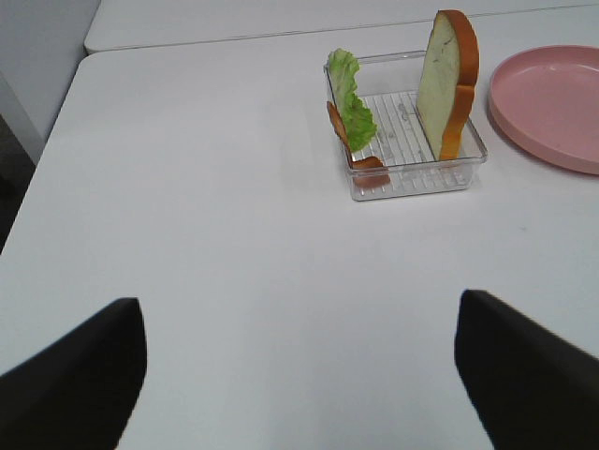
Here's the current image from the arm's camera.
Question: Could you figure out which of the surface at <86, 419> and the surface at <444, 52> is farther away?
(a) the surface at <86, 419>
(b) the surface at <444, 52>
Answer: b

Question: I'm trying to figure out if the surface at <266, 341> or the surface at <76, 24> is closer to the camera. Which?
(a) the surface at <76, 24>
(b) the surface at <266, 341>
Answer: b

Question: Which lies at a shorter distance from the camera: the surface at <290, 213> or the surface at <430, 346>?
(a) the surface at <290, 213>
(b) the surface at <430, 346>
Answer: b

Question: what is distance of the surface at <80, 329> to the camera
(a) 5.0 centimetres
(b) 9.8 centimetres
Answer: b

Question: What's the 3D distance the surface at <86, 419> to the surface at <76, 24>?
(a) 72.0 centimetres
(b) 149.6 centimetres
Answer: a

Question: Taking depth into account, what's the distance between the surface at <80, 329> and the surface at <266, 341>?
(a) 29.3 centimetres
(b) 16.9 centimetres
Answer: a

